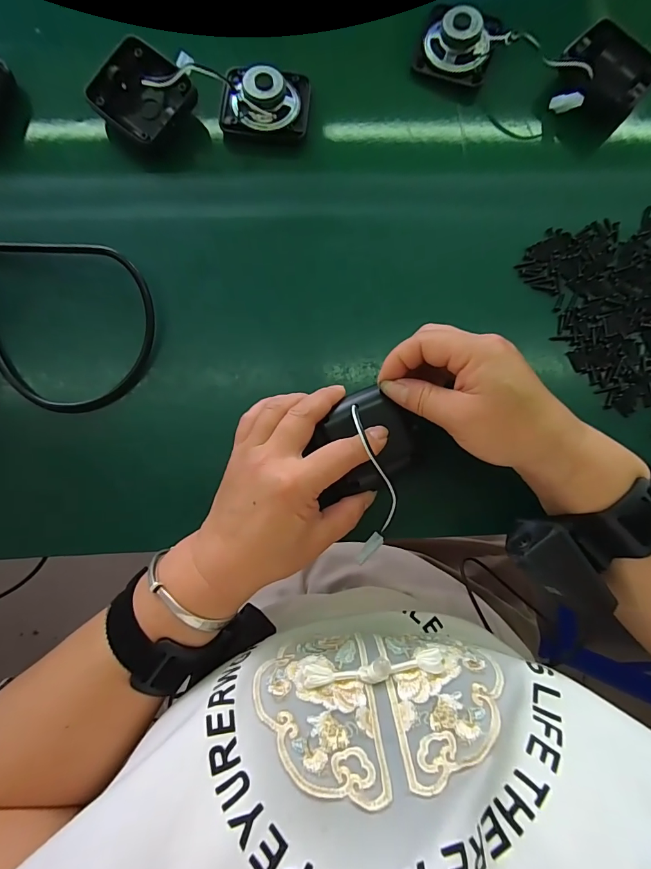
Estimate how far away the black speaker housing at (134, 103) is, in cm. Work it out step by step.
Opposite edges: (99, 69), (179, 128)
Physical span ~ 8.1 cm
Span in pixels = sqrt((179 - 99)**2 + (128 - 69)**2) = 99 px
Focal length ~ 400 px
Distance from the camera = focal length * physical span / span in pixels = 400 * 8.1 / 99 = 32.7 cm
